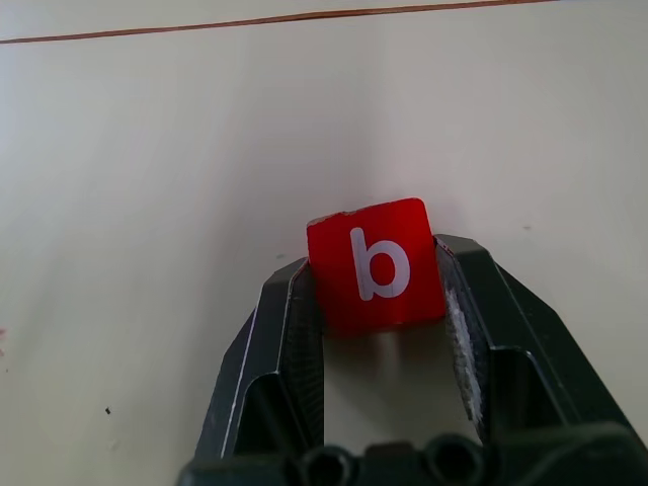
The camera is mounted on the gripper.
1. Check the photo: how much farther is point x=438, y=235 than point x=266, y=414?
3.4 centimetres
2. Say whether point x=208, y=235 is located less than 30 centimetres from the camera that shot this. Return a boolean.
true
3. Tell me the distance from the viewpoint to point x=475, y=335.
6.8 centimetres
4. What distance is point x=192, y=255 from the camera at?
12.1 centimetres
